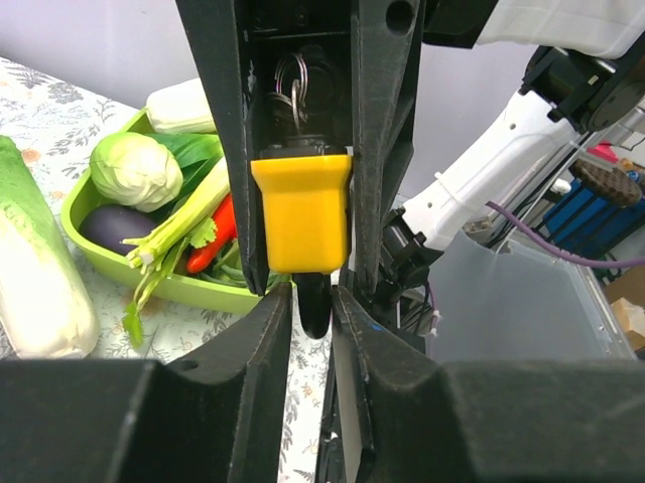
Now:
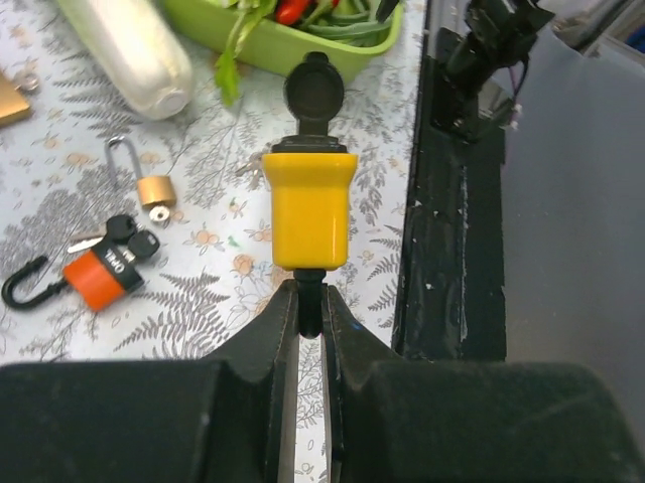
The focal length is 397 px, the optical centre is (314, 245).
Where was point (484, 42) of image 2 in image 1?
[384, 268]
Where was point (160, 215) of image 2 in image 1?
out of view
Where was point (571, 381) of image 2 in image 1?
on the gripper
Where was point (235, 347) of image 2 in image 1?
on the gripper
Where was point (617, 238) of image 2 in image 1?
hidden
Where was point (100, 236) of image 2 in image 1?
out of view
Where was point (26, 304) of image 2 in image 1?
out of view
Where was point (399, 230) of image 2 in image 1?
[310, 475]
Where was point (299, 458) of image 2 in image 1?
out of view
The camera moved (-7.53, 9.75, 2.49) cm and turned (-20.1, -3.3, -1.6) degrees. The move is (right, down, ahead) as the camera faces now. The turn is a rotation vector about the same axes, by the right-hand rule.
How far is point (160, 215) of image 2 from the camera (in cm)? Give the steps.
In image 1: out of view, so can't triangulate
Depth ≈ 34.8 cm
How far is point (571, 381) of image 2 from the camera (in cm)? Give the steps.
In image 1: it moves with the camera, so can't triangulate
Depth ≈ 3.3 cm
